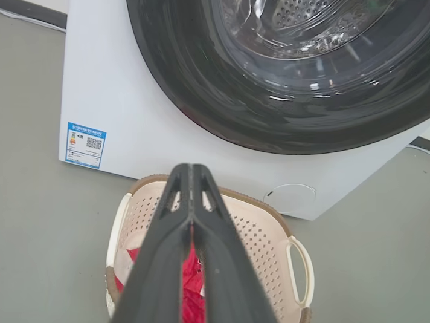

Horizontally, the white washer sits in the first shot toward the left.
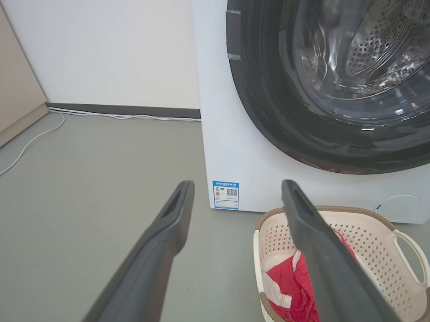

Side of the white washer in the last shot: right.
